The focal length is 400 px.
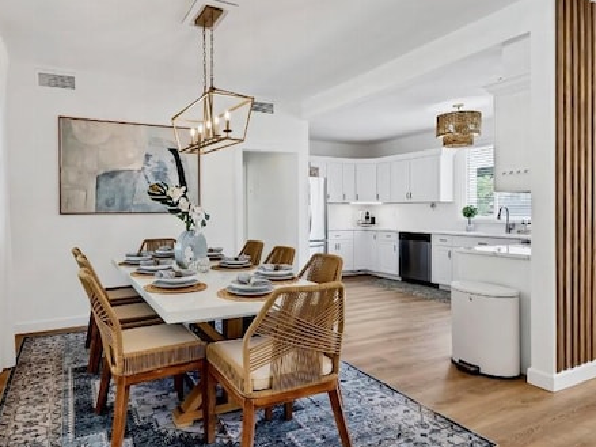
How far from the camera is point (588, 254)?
315 centimetres

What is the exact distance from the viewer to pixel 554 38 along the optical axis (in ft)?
9.46

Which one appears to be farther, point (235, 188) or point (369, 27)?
point (235, 188)

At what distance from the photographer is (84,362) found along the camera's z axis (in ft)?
10.1

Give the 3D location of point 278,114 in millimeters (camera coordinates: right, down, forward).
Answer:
(-279, -1483, 5458)

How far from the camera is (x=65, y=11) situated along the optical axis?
9.06 feet

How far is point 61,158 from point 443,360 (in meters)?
4.05

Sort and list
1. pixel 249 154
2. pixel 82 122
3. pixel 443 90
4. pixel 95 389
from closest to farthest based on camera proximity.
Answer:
pixel 95 389
pixel 82 122
pixel 443 90
pixel 249 154

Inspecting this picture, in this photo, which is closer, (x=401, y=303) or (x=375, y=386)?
(x=375, y=386)

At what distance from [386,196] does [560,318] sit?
483cm

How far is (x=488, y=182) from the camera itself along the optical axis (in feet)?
21.5

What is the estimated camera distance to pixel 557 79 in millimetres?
2911

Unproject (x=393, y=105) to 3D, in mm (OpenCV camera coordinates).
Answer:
(1237, -1583, 5533)

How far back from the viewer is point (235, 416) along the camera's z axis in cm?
236

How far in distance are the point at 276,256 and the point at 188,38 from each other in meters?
2.02

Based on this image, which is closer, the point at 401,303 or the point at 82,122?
the point at 82,122

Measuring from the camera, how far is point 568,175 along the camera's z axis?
2988mm

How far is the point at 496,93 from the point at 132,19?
289cm

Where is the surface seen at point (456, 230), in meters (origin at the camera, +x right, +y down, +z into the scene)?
(2.51, 0.10, 6.86)

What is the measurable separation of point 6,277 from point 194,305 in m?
2.24

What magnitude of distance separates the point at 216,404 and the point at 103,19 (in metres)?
2.88

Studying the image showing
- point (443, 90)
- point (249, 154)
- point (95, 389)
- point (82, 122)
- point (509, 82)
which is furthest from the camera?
point (249, 154)

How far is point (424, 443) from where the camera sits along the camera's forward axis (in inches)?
86.6
